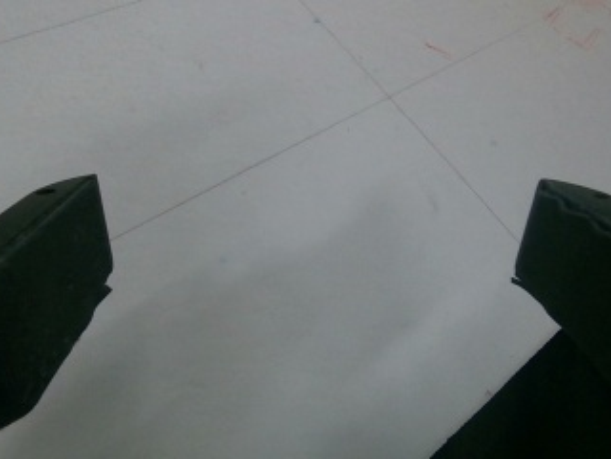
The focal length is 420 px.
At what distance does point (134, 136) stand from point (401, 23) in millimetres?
135

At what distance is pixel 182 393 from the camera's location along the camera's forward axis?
4.56 inches

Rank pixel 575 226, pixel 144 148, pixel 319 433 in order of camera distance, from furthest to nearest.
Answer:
pixel 144 148 → pixel 319 433 → pixel 575 226

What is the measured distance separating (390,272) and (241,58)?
10.6cm

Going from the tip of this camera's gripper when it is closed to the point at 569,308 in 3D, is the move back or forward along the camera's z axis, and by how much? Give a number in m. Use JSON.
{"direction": "back", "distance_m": 0.034}

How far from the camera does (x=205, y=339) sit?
0.403ft

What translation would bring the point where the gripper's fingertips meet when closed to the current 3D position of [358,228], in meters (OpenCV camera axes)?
(0.018, 0.004, 0.041)

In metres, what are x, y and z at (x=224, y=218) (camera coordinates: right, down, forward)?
(-0.028, -0.004, 0.140)

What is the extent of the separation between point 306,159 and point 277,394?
83 mm

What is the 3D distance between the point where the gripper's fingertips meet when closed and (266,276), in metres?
0.04

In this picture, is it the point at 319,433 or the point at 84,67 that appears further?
the point at 84,67

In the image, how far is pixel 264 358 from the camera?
124 mm

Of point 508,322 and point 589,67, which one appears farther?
point 589,67

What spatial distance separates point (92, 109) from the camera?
0.15 m

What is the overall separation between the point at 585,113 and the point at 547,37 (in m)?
0.05

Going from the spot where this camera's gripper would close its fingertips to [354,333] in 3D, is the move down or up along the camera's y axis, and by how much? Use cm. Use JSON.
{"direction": "down", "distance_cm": 3.8}

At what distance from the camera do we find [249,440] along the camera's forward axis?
0.11m

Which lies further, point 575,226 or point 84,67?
point 84,67

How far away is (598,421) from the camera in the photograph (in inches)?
5.36

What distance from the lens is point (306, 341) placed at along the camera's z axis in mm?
129

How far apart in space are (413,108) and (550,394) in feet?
0.39

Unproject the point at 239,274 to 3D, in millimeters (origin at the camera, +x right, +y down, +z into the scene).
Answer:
(-21, 15, 133)

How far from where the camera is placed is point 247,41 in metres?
0.17

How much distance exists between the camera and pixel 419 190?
161mm

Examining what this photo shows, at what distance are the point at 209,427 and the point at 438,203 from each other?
0.364ft

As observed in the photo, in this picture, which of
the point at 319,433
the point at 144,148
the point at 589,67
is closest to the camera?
the point at 319,433

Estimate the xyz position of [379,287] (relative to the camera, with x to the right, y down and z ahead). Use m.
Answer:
(0.025, 0.020, 0.141)
